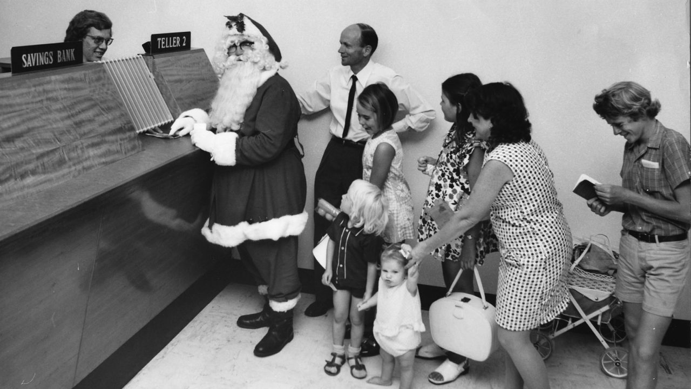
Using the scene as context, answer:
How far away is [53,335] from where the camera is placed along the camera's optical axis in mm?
2752

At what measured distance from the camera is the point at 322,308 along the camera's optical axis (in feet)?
14.3

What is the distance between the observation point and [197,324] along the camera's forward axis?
13.6ft

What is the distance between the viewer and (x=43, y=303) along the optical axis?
265cm

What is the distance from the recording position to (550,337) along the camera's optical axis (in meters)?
3.73

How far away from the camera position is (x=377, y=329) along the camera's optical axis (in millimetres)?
3258

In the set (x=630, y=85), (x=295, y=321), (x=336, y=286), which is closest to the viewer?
(x=630, y=85)

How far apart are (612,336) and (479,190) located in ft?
5.73

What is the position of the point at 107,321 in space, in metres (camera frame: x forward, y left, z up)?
(3.21, 1.26, -0.67)

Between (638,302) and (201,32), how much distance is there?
3458mm

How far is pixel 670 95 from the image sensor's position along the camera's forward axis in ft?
12.3

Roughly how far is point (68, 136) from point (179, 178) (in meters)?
0.81

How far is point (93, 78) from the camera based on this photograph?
3.25m

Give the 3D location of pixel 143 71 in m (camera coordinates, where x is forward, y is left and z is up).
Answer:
(3.77, 1.26, 0.76)

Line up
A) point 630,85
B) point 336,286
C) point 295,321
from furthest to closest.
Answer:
1. point 295,321
2. point 336,286
3. point 630,85

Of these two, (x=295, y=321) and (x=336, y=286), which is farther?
(x=295, y=321)

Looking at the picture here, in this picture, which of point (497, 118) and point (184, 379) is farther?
point (184, 379)

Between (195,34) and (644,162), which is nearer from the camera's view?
(644,162)

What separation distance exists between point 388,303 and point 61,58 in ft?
7.00

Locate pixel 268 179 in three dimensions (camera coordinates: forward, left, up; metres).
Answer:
(3.66, 0.46, 0.09)

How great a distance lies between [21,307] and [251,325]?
1821 mm

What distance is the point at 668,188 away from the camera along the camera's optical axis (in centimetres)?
274

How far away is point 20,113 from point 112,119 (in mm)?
574
